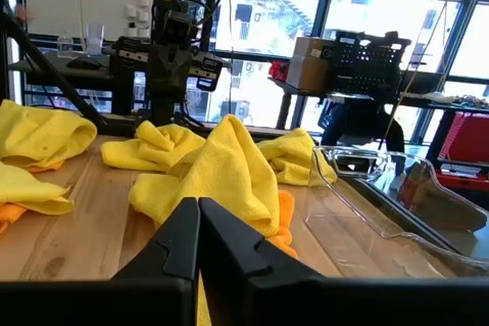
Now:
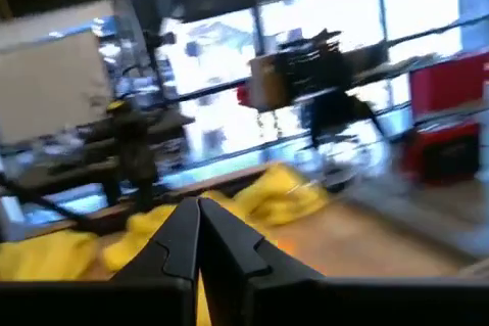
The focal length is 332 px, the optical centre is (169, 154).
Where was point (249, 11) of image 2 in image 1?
out of view
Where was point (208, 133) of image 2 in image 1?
[229, 102]
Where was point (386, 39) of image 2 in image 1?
[447, 70]
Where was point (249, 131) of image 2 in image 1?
[270, 109]
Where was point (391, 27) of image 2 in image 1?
[455, 60]
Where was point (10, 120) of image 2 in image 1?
[43, 9]
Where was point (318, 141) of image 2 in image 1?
[335, 144]
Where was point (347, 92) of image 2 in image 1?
[384, 106]
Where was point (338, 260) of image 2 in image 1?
[337, 231]
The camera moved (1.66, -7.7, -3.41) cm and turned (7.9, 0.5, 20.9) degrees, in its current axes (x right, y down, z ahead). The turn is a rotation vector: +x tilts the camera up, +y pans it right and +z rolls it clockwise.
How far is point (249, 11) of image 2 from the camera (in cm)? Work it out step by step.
Match in image 1: out of view, so can't triangulate
Estimated depth ≈ 345.8 cm
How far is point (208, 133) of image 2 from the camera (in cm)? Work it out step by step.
Match in image 1: (229, 102)
Lens distortion: small
Corrected for the turn = (229, 102) rotated by (-7.9, -0.5, -20.9) degrees = (211, 130)
Parallax in x = 211 − 208 = 3 px, too small to triangulate
Estimated depth ≈ 373.6 cm
